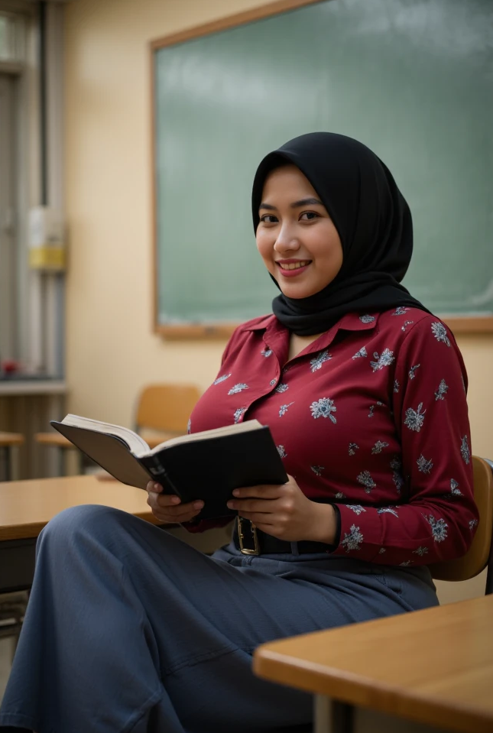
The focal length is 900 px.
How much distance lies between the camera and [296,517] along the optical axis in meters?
1.28

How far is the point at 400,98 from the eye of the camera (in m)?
3.27

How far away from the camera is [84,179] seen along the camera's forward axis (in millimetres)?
5007

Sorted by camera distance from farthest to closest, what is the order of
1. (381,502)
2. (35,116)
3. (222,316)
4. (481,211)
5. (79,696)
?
(35,116) > (222,316) > (481,211) > (381,502) > (79,696)

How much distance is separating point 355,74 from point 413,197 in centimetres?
59

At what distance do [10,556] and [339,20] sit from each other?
8.70 feet

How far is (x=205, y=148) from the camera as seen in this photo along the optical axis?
4.18 meters

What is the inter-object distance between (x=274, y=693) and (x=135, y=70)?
3.93 metres

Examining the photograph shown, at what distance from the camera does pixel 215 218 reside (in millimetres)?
4161

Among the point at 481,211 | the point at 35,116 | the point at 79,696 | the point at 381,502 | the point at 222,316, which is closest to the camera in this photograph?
the point at 79,696

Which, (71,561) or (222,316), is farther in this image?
(222,316)

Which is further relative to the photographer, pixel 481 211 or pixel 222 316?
pixel 222 316

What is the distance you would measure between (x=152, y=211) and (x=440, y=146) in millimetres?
1769

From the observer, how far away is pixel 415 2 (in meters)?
3.20

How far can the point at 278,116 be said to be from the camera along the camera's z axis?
149 inches

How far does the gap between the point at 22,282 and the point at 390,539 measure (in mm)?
4307

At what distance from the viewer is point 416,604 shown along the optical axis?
4.71 feet

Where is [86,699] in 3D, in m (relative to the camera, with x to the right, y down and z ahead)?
(-0.20, 0.42, 1.13)

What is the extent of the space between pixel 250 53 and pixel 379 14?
0.77 meters

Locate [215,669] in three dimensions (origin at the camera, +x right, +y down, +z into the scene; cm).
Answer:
(-4, 42, 124)

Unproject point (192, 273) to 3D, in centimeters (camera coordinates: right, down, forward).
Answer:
(-26, -44, 427)

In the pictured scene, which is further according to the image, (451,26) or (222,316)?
(222,316)

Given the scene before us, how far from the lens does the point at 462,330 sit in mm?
3043
